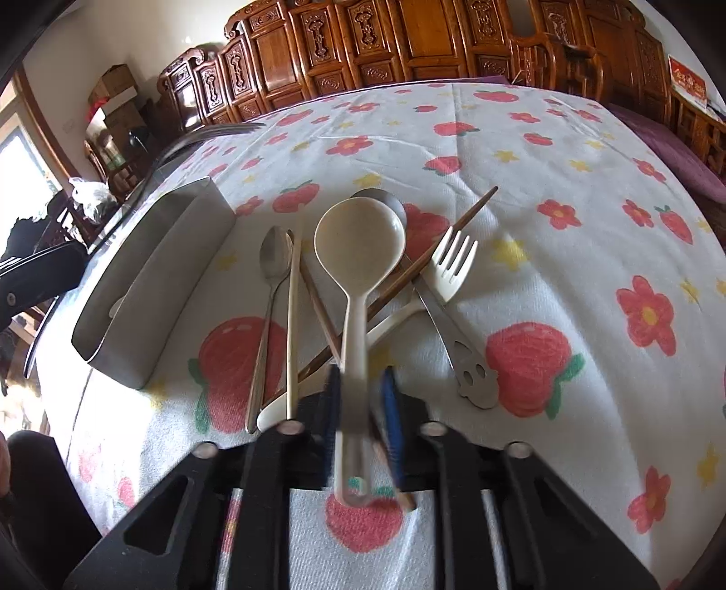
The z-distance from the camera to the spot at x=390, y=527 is 91 mm.
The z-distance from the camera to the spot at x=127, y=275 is 233 mm.
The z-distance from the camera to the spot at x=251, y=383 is 149 mm.
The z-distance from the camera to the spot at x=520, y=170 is 196 mm.
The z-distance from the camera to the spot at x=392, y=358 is 137 mm.
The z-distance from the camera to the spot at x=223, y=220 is 239 mm.
